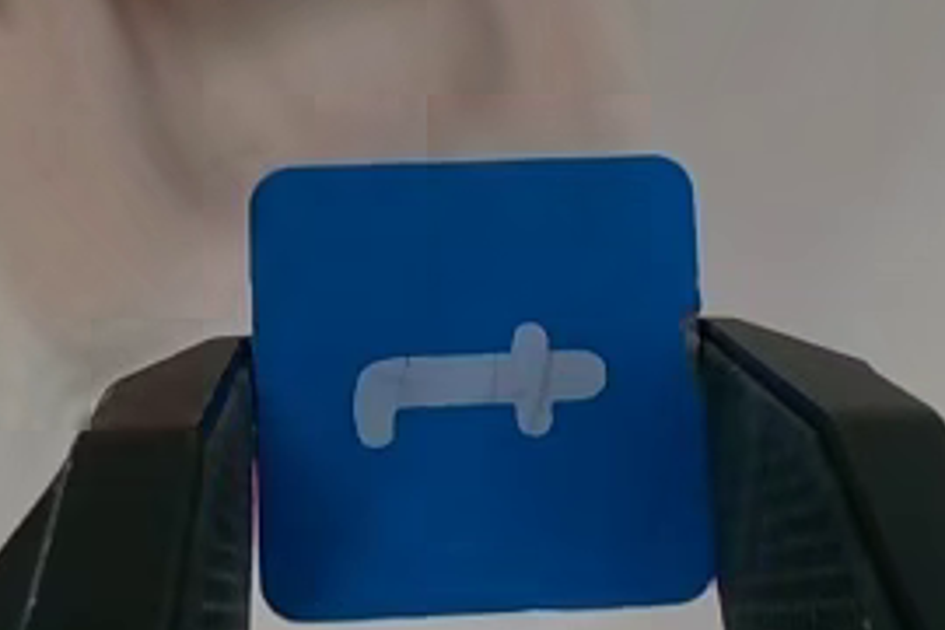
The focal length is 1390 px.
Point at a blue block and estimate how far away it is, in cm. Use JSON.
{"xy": [477, 400], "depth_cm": 9.7}
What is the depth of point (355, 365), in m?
0.097
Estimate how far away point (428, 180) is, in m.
0.099
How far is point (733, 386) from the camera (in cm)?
9.0
